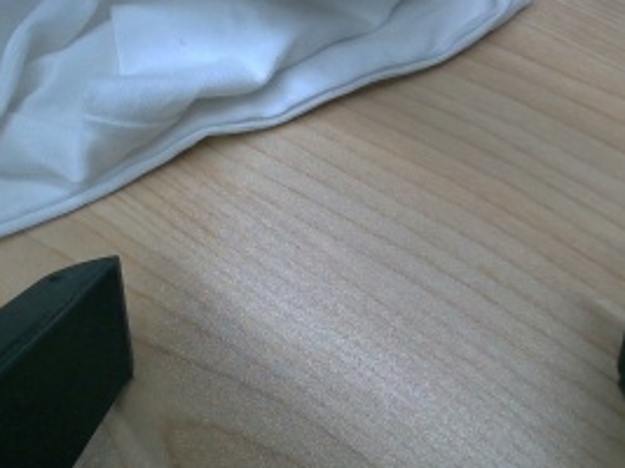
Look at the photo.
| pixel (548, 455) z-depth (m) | 0.087 |
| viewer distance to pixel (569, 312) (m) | 0.099 |
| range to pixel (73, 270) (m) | 0.080 |
